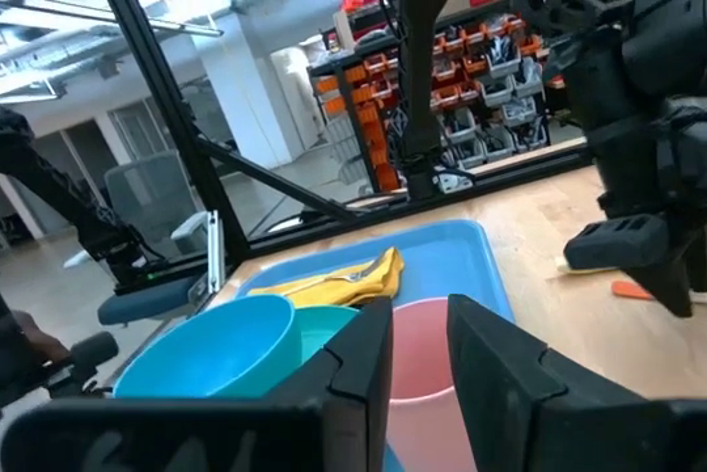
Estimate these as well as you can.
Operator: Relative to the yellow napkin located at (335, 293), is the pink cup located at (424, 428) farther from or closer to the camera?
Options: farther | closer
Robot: closer
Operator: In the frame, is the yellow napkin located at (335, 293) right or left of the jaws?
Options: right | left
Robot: left
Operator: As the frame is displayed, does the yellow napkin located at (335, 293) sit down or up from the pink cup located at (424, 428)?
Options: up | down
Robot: up
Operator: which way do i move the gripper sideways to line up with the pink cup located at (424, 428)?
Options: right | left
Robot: right
